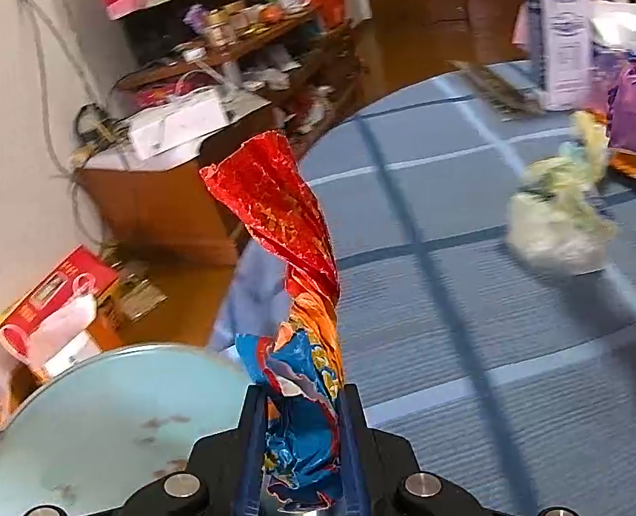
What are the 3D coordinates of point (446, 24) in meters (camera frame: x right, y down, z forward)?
(1.101, -2.004, 3.421)

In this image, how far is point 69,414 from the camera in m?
0.27

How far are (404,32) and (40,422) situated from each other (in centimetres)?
383.0

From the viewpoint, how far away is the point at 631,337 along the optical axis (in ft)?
0.62

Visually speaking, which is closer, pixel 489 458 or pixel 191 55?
pixel 489 458

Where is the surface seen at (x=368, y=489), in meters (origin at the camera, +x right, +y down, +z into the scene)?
(0.010, 0.042, 0.076)

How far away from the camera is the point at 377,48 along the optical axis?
3086 millimetres

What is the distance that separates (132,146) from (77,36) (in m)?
0.51

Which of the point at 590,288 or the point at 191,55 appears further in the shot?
the point at 191,55

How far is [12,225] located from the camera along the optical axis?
1094 mm

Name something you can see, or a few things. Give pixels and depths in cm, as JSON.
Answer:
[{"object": "pale blue bin", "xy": [63, 452], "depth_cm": 26.8}, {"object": "red-orange-blue wrapper", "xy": [295, 244], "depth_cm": 16.2}]

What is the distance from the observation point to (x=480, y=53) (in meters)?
2.67

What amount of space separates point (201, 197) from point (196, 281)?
268 mm

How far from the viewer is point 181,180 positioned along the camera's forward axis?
1178 mm

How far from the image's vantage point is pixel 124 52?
1398 millimetres

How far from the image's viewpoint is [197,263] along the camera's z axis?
1383mm

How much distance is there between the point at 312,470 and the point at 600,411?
137mm

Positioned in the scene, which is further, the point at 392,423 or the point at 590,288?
the point at 590,288
